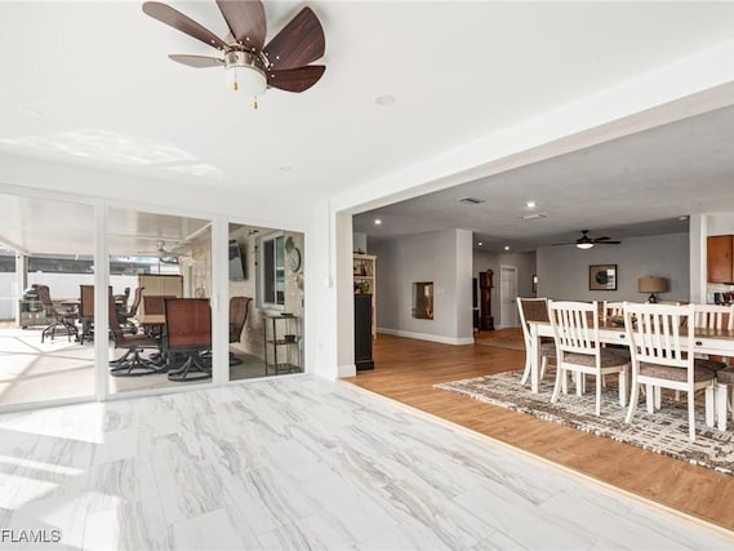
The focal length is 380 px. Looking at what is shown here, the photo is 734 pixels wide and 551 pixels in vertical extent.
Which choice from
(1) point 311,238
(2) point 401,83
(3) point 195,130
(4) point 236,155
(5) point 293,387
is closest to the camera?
(2) point 401,83

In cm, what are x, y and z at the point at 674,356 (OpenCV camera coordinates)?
(273, 72, 329)

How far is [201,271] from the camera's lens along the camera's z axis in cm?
484

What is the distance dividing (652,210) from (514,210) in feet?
7.33

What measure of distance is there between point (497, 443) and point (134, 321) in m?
4.11

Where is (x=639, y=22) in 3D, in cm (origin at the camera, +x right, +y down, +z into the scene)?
(128, -119, 175)

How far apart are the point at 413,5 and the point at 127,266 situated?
4156 millimetres

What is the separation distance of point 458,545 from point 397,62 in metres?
2.50

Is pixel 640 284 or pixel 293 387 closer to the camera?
pixel 293 387

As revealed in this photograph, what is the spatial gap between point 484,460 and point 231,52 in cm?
292

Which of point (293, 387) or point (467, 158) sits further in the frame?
point (293, 387)

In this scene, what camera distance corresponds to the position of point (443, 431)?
323cm

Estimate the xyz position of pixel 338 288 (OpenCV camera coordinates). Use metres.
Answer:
(-0.37, 0.17, 5.19)

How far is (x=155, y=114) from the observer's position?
2.81 metres

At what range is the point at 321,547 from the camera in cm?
183

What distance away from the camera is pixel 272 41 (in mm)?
1804

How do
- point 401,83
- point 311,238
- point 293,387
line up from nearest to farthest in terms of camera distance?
1. point 401,83
2. point 293,387
3. point 311,238

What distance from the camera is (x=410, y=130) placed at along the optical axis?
3.04 m

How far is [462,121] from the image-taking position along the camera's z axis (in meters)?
2.86

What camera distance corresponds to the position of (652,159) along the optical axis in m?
3.67

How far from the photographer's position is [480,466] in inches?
101

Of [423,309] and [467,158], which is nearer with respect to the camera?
[467,158]

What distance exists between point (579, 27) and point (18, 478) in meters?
4.17
